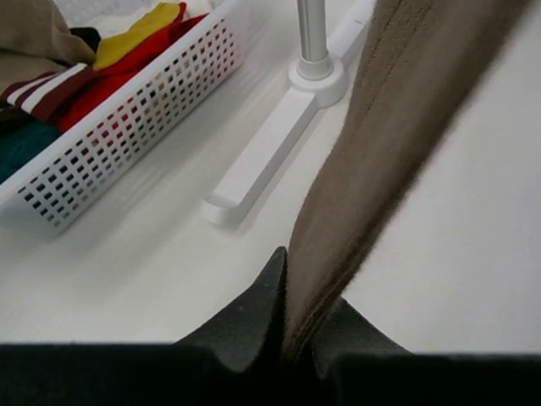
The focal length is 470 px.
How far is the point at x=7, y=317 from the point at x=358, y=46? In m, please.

0.409

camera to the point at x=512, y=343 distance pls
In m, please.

0.312

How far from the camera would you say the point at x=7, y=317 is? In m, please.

0.393

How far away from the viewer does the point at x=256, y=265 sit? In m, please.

0.379

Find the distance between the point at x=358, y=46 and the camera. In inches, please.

19.3

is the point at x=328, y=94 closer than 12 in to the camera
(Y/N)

N

